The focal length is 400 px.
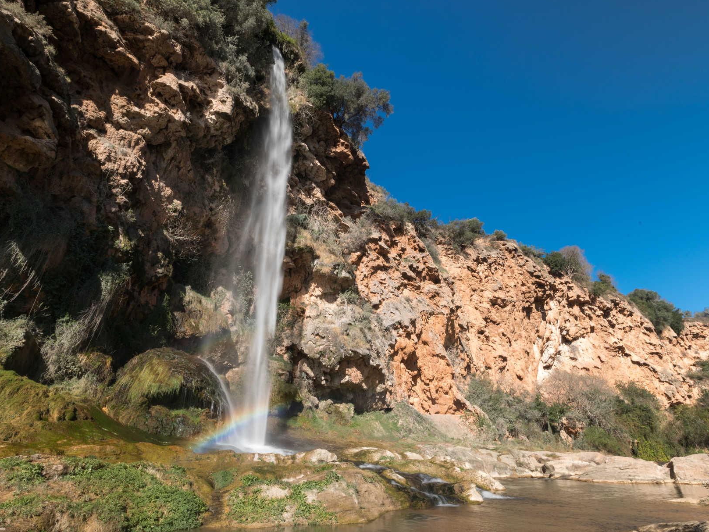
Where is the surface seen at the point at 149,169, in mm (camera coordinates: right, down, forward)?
(-7583, -3546, 14586)

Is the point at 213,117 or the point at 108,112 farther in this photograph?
the point at 213,117

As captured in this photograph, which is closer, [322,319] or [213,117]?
[213,117]

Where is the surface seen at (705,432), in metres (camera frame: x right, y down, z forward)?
(20.81, 9.86, 24.69)

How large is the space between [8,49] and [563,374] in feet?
119

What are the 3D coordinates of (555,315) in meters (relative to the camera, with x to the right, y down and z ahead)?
(17.19, 4.24, 35.16)

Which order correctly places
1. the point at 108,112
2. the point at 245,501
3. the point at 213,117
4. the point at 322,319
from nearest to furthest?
the point at 245,501, the point at 108,112, the point at 213,117, the point at 322,319

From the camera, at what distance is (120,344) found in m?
13.6

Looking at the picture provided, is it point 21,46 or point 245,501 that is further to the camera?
point 21,46

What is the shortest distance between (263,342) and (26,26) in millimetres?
14170

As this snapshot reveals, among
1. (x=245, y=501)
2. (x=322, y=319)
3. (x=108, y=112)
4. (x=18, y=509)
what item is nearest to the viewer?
(x=18, y=509)

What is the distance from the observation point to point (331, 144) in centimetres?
2574

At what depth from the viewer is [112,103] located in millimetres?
13563

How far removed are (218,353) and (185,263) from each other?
4.21 metres

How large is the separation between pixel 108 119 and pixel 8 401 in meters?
9.72

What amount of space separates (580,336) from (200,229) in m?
32.4

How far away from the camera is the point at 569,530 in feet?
25.1

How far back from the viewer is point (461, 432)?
869 inches

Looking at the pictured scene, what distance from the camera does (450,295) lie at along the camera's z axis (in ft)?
96.5

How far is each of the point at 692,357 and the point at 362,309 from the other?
35.2 m

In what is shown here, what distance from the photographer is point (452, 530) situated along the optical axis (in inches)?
273

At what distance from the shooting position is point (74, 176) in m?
11.8

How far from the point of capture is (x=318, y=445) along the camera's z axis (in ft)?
47.5
